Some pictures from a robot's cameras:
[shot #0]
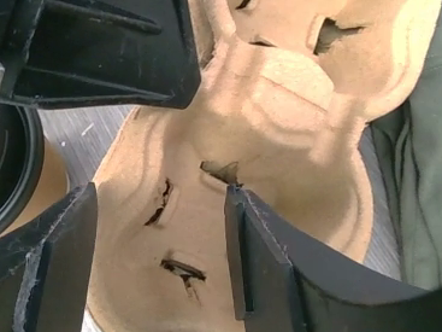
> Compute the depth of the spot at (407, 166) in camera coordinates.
Roughly 26.0 centimeters from the viewpoint.
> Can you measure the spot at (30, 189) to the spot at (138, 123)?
About 6.8 centimeters apart.
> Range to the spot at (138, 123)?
Roughly 16.0 centimeters.
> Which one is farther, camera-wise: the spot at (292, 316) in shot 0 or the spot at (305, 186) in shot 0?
It's the spot at (305, 186) in shot 0.
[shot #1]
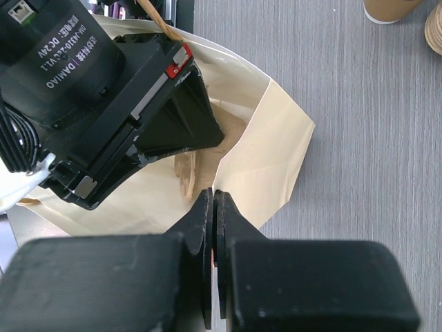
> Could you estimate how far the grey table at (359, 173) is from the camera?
The camera is 39.1 centimeters from the grey table at (359, 173).
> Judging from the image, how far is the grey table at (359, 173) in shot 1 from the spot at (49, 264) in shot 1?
About 42.0 centimeters.
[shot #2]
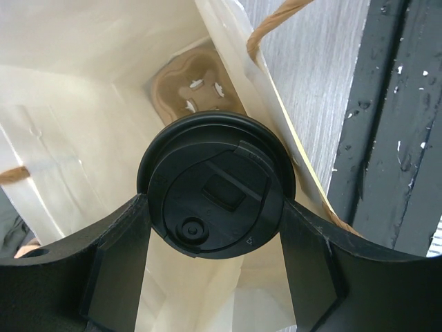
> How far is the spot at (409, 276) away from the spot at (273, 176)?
Straight line: 8.7 centimeters.
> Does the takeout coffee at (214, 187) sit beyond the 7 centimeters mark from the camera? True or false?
True.
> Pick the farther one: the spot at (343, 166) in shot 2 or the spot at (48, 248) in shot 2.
The spot at (343, 166) in shot 2 is the farther one.
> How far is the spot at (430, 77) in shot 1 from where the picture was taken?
Estimated at 36.7 centimeters.
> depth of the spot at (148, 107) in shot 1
I'd say 13.9 centimeters.
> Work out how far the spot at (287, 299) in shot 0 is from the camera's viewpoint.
Roughly 8.4 centimeters from the viewpoint.
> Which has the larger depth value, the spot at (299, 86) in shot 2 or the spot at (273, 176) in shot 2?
the spot at (299, 86) in shot 2
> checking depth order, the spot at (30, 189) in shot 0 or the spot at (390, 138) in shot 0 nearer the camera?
That's the spot at (30, 189) in shot 0.
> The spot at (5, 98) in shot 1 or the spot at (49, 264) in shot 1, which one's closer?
It's the spot at (49, 264) in shot 1.
